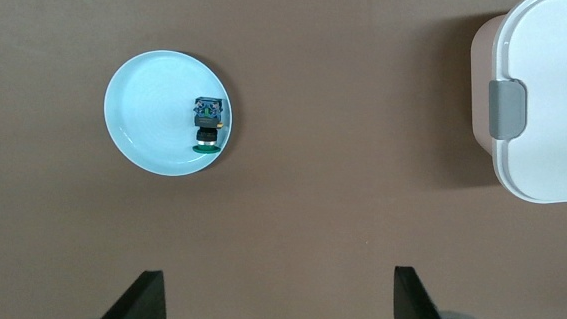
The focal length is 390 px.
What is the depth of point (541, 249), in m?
0.619
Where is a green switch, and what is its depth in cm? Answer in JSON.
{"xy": [210, 124], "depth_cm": 54.6}
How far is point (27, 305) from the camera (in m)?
0.657
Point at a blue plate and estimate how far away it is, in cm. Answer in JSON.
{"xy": [144, 109], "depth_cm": 57.1}
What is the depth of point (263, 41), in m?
0.548
